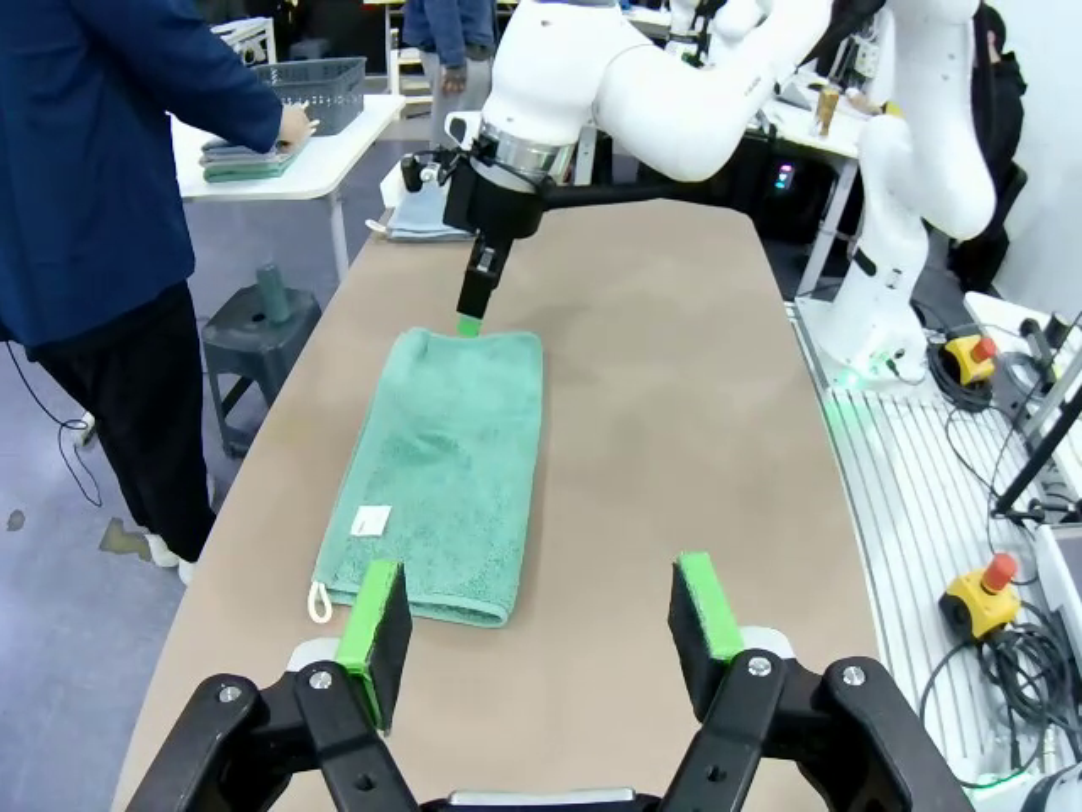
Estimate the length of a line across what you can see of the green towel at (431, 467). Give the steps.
Actual size ≈ 16.8 cm
Edges: (354, 455), (530, 484)
Apparent size = √((530 - 354)² + (484 - 455)²) = 178 px
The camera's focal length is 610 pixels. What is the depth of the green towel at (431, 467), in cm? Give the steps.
Distance = focal length × actual size / apparent size = 610 × 16.8 / 178 = 57.6 cm
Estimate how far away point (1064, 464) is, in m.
0.719
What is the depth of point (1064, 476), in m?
0.712
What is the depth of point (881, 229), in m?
0.787
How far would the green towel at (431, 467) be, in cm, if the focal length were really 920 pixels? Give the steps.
Distance = focal length × actual size / apparent size = 920 × 16.8 / 178 = 86.8 cm
